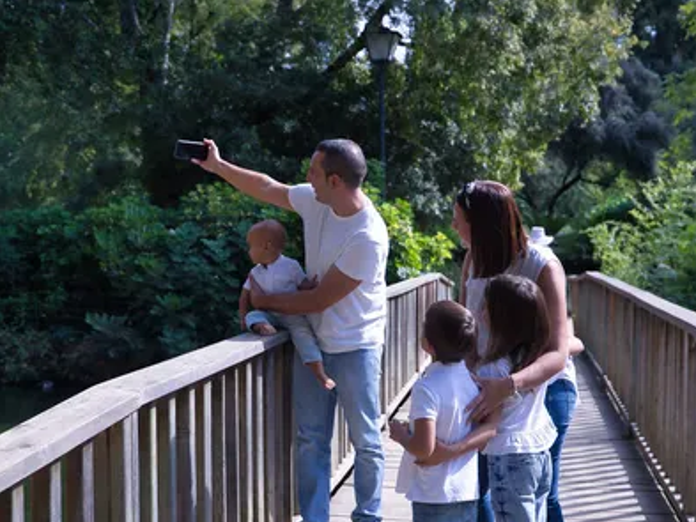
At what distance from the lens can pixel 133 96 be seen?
2133cm

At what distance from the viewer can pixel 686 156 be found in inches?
1255

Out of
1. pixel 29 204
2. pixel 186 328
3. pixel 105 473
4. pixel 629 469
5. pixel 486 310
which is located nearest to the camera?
pixel 105 473

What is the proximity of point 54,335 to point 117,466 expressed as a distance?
14.6 m

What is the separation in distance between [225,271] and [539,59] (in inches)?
354

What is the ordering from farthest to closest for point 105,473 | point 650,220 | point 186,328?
point 650,220, point 186,328, point 105,473

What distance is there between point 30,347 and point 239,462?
44.4ft

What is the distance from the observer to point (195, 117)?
2017cm

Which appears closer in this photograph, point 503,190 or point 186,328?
point 503,190

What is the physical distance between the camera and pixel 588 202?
41638 mm

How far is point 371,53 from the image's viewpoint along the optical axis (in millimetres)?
14046

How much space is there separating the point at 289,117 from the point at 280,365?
1676 centimetres

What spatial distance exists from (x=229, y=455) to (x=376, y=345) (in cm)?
80

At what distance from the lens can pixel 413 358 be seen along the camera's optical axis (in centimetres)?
919

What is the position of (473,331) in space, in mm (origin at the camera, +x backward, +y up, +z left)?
(-3068, -217, -385)

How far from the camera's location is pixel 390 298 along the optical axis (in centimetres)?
730

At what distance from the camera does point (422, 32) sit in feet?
60.4

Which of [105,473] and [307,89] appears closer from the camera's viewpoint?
[105,473]

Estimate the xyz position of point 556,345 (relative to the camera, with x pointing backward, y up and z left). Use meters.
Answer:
(-3.13, -0.27, -0.65)

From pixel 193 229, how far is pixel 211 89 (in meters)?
6.34

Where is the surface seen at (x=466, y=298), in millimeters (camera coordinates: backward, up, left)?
(-3435, -128, -407)

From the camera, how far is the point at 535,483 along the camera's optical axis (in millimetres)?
3100

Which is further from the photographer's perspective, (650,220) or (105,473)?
(650,220)
